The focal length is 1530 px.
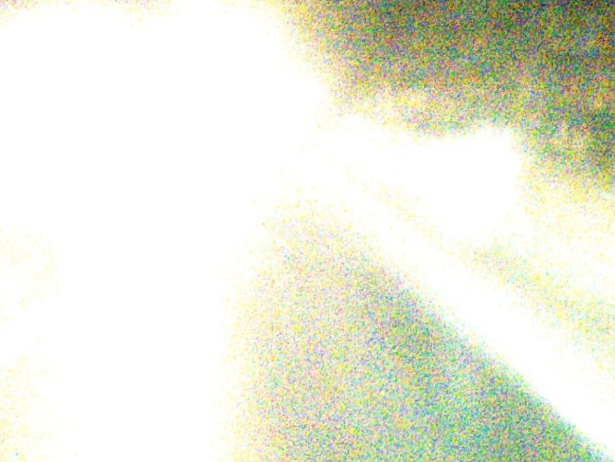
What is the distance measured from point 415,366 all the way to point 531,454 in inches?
94.3

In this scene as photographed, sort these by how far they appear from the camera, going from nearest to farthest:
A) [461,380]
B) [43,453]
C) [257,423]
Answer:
1. [43,453]
2. [257,423]
3. [461,380]

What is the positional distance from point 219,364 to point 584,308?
9.34ft

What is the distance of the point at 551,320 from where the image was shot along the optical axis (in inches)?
419

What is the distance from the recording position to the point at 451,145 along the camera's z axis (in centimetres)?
1758

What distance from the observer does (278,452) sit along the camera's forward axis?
698 centimetres

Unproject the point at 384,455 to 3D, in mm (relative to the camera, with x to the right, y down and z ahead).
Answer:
(347, 962, 7014)

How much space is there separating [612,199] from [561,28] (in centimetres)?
351

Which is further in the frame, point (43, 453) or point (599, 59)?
point (599, 59)

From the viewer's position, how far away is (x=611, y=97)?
13689 mm

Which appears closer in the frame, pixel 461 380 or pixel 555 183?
pixel 461 380

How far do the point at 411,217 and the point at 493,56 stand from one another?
2387 millimetres

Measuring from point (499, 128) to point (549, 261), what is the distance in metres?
4.28

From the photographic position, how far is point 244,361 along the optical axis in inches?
378

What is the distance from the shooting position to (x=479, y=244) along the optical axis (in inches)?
628

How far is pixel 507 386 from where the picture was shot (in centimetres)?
878

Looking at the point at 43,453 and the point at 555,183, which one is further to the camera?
the point at 555,183

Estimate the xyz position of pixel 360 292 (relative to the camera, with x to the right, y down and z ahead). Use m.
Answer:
(0.46, 0.50, 13.37)

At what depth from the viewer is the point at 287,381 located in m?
8.75

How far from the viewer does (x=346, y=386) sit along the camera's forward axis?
341 inches

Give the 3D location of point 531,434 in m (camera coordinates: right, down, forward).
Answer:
(1.09, 0.94, 7.56)

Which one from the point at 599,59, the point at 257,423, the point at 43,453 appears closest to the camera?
the point at 43,453

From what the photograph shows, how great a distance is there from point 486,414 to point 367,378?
3.91 ft
